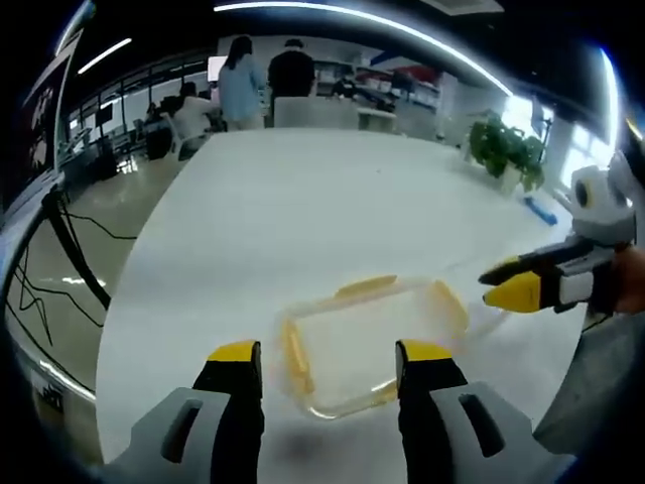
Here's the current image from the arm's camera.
**Distance of the spot at pixel <307, 322> from the lens?
Options: 18.9 centimetres | 32.8 centimetres**
18.9 centimetres

**Distance of the spot at pixel <355, 370> from the lens?
Options: 42.9 centimetres | 25.8 centimetres | 15.5 centimetres**
15.5 centimetres

**Distance of the spot at pixel <270, 290> from the lens?
Options: 12.4 centimetres | 36.3 centimetres | 21.2 centimetres | 7.2 centimetres**
21.2 centimetres

**Distance of the spot at pixel <417, 83> from the lens?
Options: 1536.7 centimetres | 948.2 centimetres | 361.0 centimetres | 585.1 centimetres**
361.0 centimetres

**Distance of the spot at pixel <186, 361> from the lens?
Options: 63.2 centimetres | 13.9 centimetres | 29.6 centimetres**
13.9 centimetres

**Distance of the spot at pixel <348, 412> from the lens?
Options: 12.6 centimetres | 6.2 centimetres**
12.6 centimetres

